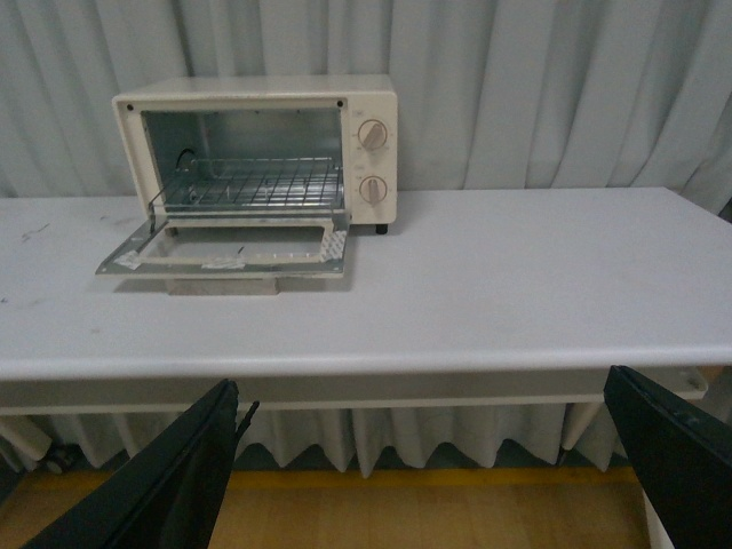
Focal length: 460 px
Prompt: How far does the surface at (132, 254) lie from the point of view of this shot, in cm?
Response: 56.3

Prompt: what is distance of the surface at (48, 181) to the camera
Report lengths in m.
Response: 0.803

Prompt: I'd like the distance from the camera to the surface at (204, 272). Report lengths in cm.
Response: 53.8

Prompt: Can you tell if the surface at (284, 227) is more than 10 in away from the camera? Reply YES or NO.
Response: YES.

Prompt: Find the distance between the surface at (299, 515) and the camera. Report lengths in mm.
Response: 1047

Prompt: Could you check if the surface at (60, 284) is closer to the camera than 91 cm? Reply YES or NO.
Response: YES.

